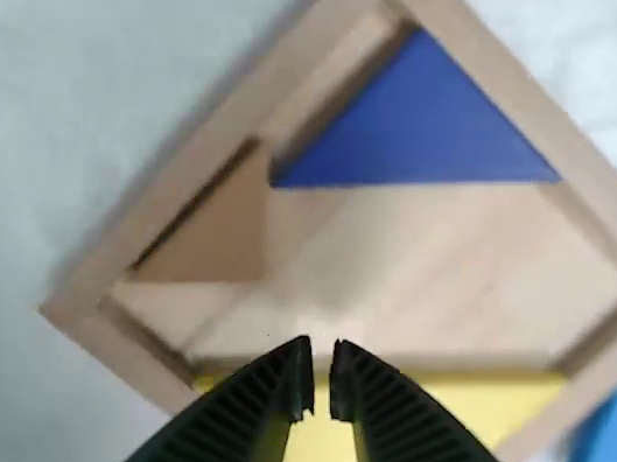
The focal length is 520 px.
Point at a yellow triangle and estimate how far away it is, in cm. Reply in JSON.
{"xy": [502, 404], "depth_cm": 13.9}
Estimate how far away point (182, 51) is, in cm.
11.7
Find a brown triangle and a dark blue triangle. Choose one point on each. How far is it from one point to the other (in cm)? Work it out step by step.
Brown triangle: pixel (215, 235), depth ≈ 12.6 cm
Dark blue triangle: pixel (418, 123), depth ≈ 12.1 cm
Gap in the image plane ≈ 5.4 cm
Depth gap = 12.6 - 12.1 = 0.5 cm
Straight-line distance = √(gap in the image plane² + depth gap²) = √(5.4² + 0.5²) = 5.4 cm
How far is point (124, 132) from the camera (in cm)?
12.1
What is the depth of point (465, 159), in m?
0.124
